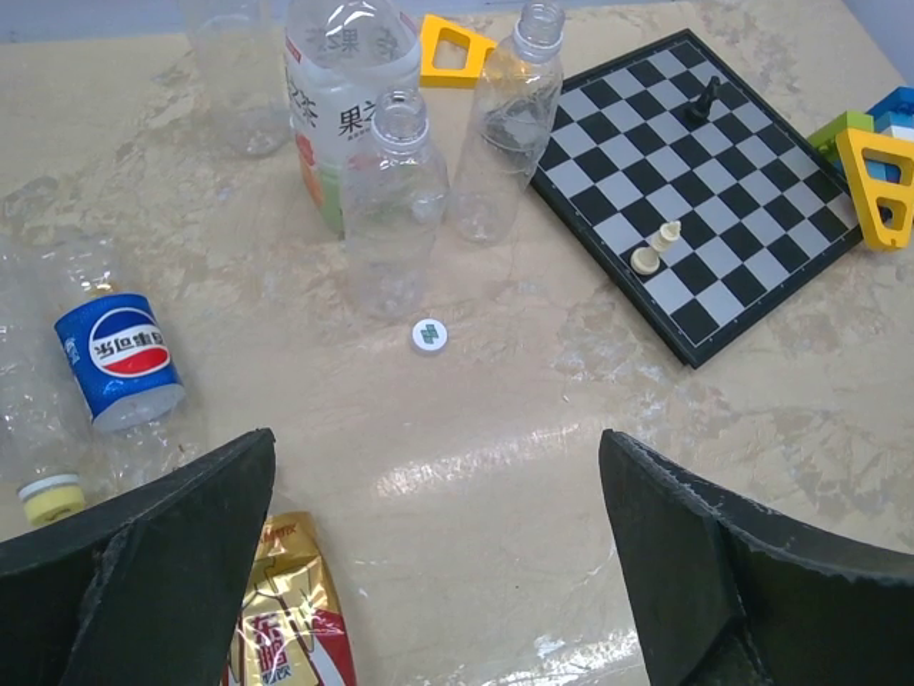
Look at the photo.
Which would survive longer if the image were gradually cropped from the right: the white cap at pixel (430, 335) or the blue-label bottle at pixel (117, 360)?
The blue-label bottle.
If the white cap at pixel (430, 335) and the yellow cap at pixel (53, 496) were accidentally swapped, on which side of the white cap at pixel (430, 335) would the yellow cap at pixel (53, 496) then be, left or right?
Right.
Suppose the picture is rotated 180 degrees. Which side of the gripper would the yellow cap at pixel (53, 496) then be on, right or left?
Right.
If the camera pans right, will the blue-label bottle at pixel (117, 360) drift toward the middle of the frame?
No.
